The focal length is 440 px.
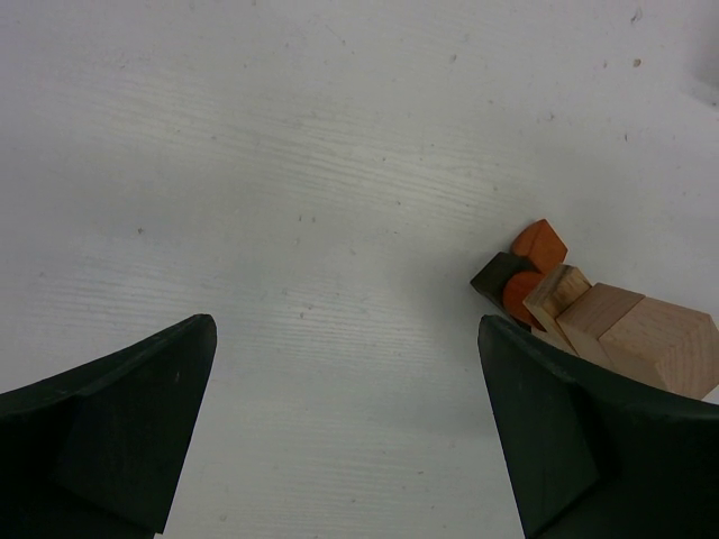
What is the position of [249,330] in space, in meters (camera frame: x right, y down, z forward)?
(-0.069, 0.034, 0.260)

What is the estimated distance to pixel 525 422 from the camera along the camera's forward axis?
10.7cm

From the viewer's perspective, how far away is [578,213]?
29.8cm

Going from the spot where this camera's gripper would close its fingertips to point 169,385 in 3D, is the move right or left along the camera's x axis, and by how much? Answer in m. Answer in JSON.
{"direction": "left", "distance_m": 0.045}

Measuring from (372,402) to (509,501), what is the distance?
145mm

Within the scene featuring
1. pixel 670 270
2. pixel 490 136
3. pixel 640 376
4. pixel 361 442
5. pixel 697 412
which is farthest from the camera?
pixel 670 270

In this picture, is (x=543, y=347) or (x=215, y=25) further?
(x=215, y=25)

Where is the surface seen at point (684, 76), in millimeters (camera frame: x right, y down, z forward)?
(218, -135, 297)

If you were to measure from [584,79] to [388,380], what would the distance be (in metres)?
0.23

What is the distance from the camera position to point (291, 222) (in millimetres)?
254

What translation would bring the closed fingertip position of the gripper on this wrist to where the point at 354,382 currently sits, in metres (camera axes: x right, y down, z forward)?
(0.000, 0.046, 0.134)

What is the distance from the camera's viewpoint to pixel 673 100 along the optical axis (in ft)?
0.98

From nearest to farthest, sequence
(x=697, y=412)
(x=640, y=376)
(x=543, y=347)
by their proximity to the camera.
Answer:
1. (x=697, y=412)
2. (x=543, y=347)
3. (x=640, y=376)

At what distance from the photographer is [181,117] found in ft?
0.76

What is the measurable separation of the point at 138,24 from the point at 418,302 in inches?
8.53

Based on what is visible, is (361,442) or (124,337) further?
(361,442)

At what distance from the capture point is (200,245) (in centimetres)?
24.5

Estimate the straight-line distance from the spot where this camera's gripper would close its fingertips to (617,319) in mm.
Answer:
129

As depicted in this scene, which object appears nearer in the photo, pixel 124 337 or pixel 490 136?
pixel 124 337

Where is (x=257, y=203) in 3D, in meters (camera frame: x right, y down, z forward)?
(-0.062, -0.039, 0.248)

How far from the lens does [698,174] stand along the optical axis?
1.038 feet

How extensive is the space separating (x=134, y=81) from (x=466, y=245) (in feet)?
0.69

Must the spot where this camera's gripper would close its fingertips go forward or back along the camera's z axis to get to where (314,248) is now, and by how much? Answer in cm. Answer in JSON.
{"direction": "forward", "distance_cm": 11.2}

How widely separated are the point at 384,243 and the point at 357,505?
183 mm

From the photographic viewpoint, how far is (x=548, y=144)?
0.927 ft

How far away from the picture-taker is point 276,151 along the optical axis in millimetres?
245

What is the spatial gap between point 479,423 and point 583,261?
137 mm
